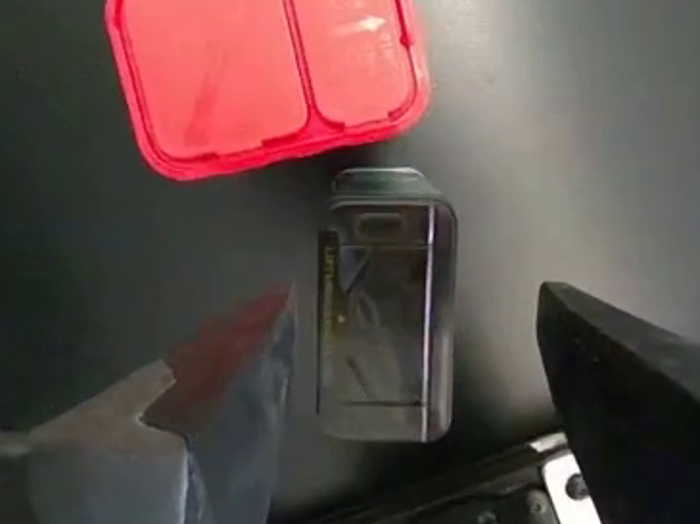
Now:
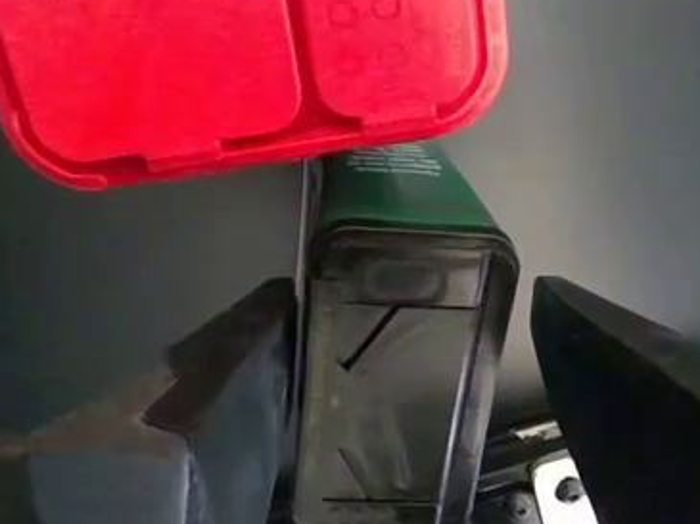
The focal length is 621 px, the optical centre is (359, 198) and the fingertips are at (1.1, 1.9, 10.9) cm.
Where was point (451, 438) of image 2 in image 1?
[426, 347]
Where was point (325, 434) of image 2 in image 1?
[337, 345]
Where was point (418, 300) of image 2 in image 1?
[392, 241]
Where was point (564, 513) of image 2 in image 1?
[575, 509]
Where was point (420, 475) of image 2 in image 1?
[408, 382]
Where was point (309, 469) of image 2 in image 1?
[328, 376]
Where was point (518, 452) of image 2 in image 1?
[532, 457]
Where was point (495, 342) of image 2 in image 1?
[450, 279]
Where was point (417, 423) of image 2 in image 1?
[399, 331]
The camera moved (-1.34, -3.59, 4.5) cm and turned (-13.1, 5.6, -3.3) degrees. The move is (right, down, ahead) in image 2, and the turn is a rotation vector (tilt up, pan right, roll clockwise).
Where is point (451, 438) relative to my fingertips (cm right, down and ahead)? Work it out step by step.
Match in image 1: (426, 347)
Lens distortion: small
With the camera's turn undone = (426, 347) rotated by (13.1, -5.6, 3.3) degrees = (359, 204)
Disparity in y = 204 - 438 = -234 px
Pixels from centre = 204 - 198 = 6 px
Depth = (focal length · move down - pixels from centre · move ahead) / disparity = (621 · (-3.59) - 6 · 4.5) / (-234) = (-2229.39 - 27) / (-234) = -2256.39 / (-234) = 9.6 cm
Right of the camera = (x - centre x) · depth / focal length = (451 - 359) · 9.6 / 621 = 1.4 cm
Down from the camera = (y - centre y) · depth / focal length = (438 - 198) · 9.6 / 621 = 3.7 cm
From the fingertips = (right, down, depth) - fingertips = (1.4, 3.7, 9.6) - (1.1, 1.9, 10.9) = (0.3, 1.8, -1.3) cm
If I closed now, would that point be between the fingertips? maybe
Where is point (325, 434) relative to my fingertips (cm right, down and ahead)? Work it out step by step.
Match in image 1: (337, 345)
Lens distortion: small
With the camera's turn undone = (337, 345) rotated by (13.1, -5.6, 3.3) degrees = (273, 198)
Disparity in y = 198 - 434 = -236 px
Pixels from centre = 198 - 198 = 0 px
Depth = (focal length · move down - pixels from centre · move ahead) / disparity = (621 · (-3.59) - 0 · 4.5) / (-236) = (-2229.39 - 0) / (-236) = -2229.39 / (-236) = 9.4 cm
Right of the camera = (x - centre x) · depth / focal length = (325 - 359) · 9.4 / 621 = -0.5 cm
Down from the camera = (y - centre y) · depth / focal length = (434 - 198) · 9.4 / 621 = 3.6 cm
From the fingertips = (right, down, depth) - fingertips = (-0.5, 3.6, 9.4) - (1.1, 1.9, 10.9) = (-1.6, 1.7, -1.5) cm
If I closed now, would that point be between the fingertips? maybe
